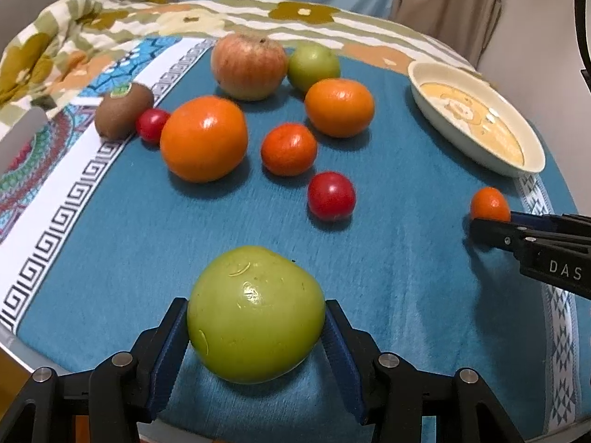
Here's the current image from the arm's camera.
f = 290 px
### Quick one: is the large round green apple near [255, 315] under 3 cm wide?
no

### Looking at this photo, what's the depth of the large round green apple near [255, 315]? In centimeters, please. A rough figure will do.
The camera is 9 cm from the large round green apple near [255, 315].

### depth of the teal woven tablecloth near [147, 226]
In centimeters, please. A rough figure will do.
Maybe 18 cm.

